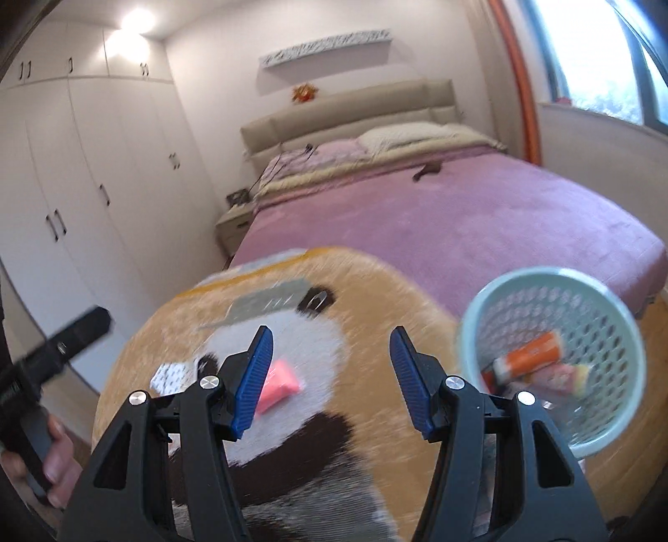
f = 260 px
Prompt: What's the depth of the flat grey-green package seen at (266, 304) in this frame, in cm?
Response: 37.7cm

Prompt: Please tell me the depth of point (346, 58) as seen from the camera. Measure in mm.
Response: 1673mm

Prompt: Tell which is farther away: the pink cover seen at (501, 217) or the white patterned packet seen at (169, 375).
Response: the pink cover

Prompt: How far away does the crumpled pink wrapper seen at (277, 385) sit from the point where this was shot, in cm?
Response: 23.3cm

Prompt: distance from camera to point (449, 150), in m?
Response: 1.445m

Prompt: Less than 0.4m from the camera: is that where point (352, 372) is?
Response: yes

